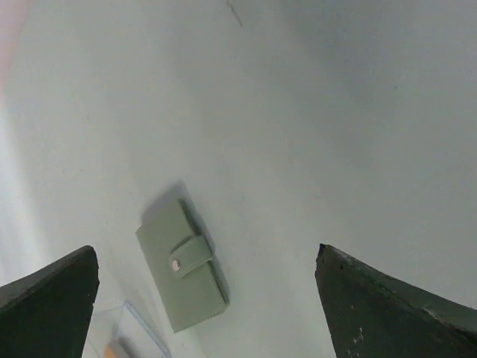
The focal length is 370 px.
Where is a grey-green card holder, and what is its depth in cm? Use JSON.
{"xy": [176, 249], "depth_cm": 32.8}
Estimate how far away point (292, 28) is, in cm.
23.2
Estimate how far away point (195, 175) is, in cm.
31.3
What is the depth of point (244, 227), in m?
0.281
